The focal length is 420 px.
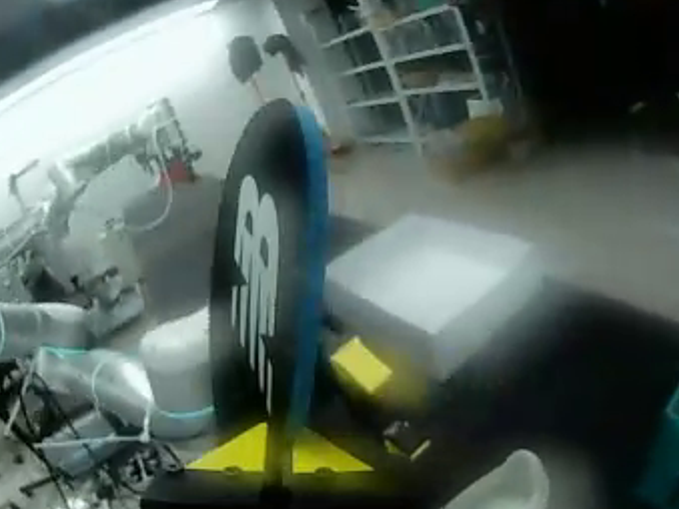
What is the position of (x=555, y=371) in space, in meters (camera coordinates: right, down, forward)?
(0.334, 0.172, 0.568)

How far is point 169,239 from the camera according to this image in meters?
2.050

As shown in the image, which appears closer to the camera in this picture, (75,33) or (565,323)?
(565,323)

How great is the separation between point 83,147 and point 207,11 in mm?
3696

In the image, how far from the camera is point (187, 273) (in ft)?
4.916

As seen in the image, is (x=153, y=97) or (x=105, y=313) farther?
(x=153, y=97)

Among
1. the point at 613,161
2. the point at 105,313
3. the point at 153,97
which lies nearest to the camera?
the point at 613,161

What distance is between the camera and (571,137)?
344.4cm

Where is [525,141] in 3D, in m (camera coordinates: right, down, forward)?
(1.635, -0.978, 3.338)

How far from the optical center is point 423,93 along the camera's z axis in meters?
4.029

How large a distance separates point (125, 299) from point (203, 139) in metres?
2.031

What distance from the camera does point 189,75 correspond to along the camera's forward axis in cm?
423.1

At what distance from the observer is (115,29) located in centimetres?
368.4

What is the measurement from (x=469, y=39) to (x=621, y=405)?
3.389 m

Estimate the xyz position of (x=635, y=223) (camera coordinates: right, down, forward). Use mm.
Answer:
(1758, -197, 2040)

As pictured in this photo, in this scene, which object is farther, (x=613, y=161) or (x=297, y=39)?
(x=297, y=39)

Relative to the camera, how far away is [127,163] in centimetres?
391.0

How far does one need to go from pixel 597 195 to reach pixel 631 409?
2.501 m

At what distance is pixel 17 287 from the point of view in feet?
5.669

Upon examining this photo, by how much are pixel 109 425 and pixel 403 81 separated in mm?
4024

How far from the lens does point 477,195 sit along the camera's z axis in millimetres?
3139

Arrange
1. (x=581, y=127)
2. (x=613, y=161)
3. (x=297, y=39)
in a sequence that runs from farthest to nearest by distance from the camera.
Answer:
1. (x=297, y=39)
2. (x=581, y=127)
3. (x=613, y=161)

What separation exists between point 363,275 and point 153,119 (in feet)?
4.110
